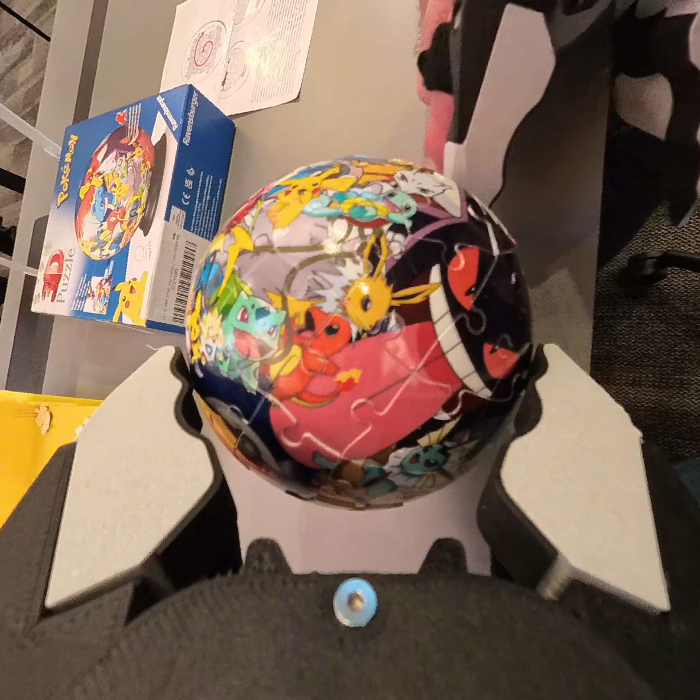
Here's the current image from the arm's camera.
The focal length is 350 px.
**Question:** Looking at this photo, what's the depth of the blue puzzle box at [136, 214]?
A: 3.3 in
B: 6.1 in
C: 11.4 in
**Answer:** C: 11.4 in

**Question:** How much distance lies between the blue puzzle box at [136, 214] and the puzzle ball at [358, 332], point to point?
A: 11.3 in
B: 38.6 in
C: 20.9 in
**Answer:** A: 11.3 in

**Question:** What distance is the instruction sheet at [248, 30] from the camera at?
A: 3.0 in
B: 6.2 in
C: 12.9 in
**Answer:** C: 12.9 in

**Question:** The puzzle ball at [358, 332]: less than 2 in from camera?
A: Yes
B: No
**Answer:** B: No

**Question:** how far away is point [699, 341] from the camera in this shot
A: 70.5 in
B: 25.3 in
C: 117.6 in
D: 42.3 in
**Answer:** B: 25.3 in

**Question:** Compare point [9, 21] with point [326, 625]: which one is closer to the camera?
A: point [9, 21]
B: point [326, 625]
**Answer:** B: point [326, 625]

